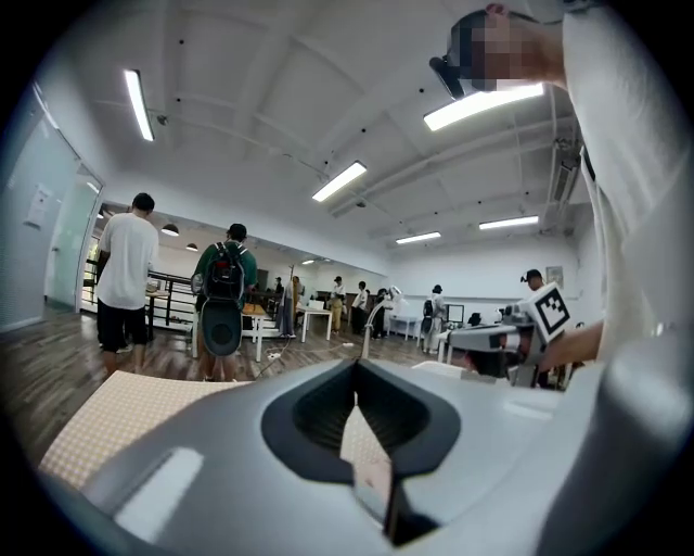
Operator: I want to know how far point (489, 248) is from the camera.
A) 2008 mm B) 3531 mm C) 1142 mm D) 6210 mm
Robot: B)
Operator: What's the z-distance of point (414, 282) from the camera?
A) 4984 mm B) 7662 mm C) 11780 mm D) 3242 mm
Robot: A)
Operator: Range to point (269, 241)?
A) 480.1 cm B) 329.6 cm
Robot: B)
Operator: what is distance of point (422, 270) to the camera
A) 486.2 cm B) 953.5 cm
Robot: A)
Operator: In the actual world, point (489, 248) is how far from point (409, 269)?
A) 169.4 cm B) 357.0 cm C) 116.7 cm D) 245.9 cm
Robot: D)
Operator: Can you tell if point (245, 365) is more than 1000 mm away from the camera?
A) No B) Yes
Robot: B)
